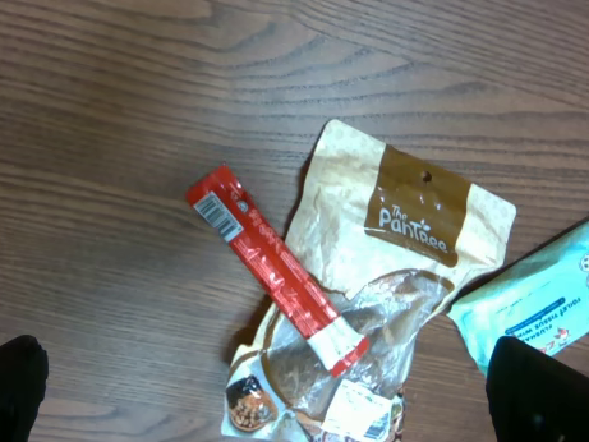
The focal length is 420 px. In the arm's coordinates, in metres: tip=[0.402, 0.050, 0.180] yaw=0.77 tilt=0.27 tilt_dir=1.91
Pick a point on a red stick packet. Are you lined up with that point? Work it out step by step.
Red stick packet: at (217, 198)
Where the gripper would land: (228, 208)
Offset right in the picture ~ -0.006 m
Offset up in the picture ~ 0.006 m
Picture right, in the arm's axes = (cos(yaw), sin(yaw)) = (cos(0.77), sin(0.77)) = (0.718, 0.696)
Picture up, in the arm's axes = (-sin(yaw), cos(yaw)) = (-0.696, 0.718)
Move = offset right * picture right + offset up * picture up = -0.006 * (0.718, 0.696) + 0.006 * (-0.696, 0.718) = (-0.008, 0.000) m
New position = tip + move = (0.402, 0.050) + (-0.008, 0.000) = (0.394, 0.050) m
Length of the move = sqrt((-0.008)**2 + 0.000**2) = 0.008 m
Lined up (within 0.02 m)? 0.008 < 0.02, so yes
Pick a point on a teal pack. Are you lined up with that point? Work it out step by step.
Teal pack: at (564, 289)
Where the gripper would land: (228, 208)
Offset right in the picture ~ 0.240 m
Offset up in the picture ~ -0.060 m
Picture right, in the arm's axes = (cos(yaw), sin(yaw)) = (cos(0.77), sin(0.77)) = (0.718, 0.696)
Picture up, in the arm's axes = (-sin(yaw), cos(yaw)) = (-0.696, 0.718)
Move = offset right * picture right + offset up * picture up = 0.240 * (0.718, 0.696) + (-0.060) * (-0.696, 0.718) = (0.214, 0.124) m
New position = tip + move = (0.402, 0.050) + (0.214, 0.124) = (0.616, 0.174) m
Length of the move = sqrt(0.214**2 + 0.124**2) = 0.247 m
Lined up (within 0.02 m)? 0.247 >= 0.02, so no
